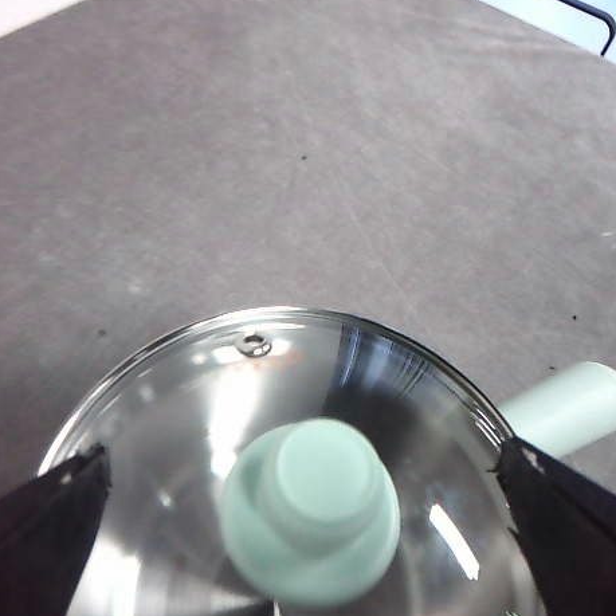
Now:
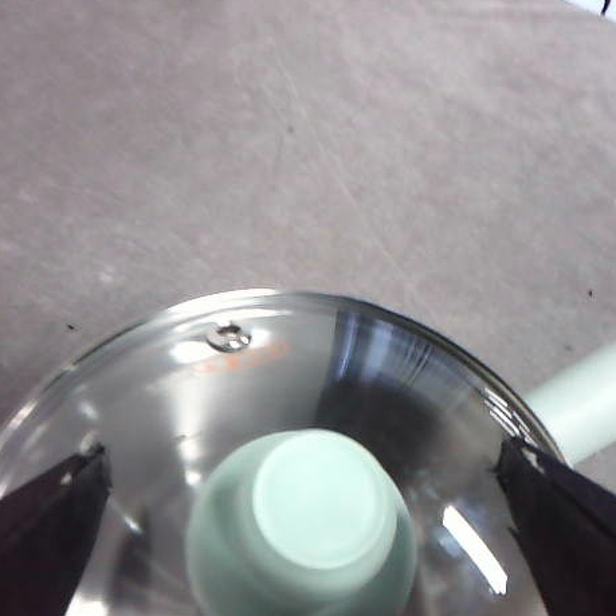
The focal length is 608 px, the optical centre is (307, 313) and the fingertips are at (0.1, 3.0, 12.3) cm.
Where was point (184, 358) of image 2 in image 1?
[216, 361]
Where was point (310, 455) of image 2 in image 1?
[320, 436]
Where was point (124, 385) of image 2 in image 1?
[166, 383]
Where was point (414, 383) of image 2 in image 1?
[409, 392]
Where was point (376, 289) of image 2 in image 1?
[378, 307]
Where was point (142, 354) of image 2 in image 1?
[182, 357]
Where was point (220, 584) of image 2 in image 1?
[249, 537]
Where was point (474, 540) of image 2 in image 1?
[443, 517]
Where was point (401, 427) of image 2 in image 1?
[395, 428]
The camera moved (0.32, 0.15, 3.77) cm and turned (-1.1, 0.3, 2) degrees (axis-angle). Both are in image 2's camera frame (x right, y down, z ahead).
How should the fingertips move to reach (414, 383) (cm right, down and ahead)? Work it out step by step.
Same point in image 1: (409, 392)
Lens distortion: small
Corrected for the turn = (409, 392) rotated by (1.1, -0.3, -2) degrees = (408, 377)
Parallax in x = 408 − 414 = -6 px, too small to triangulate
Estimated depth ≈ 18.0 cm
Right of the camera = (x − centre x) × depth / focal length = (414 − 307) × 18.0 / 608 = 3.2 cm
Down from the camera = (y − centre y) × depth / focal length = (383 − 313) × 18.0 / 608 = 2.1 cm
From the fingertips = (right, down, depth) − fingertips = (3.2, 2.1, 18.0) − (0.1, 3.0, 12.3) = (3.1, -0.9, 5.7) cm
Would closing now pinch that exact spot? no
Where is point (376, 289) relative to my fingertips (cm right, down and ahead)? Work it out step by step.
Same point in image 1: (378, 307)
Lens distortion: small
Corrected for the turn = (378, 307) rotated by (1.1, -0.3, -2) degrees = (374, 293)
Parallax in y = 293 − 289 = 4 px, too small to triangulate
Estimated depth ≈ 38.6 cm
Right of the camera = (x − centre x) × depth / focal length = (376 − 307) × 38.6 / 608 = 4.4 cm
Down from the camera = (y − centre y) × depth / focal length = (289 − 313) × 38.6 / 608 = -1.5 cm
From the fingertips = (right, down, depth) − fingertips = (4.4, -1.5, 38.6) − (0.1, 3.0, 12.3) = (4.3, -4.5, 26.3) cm
Would closing now pinch that exact spot? no
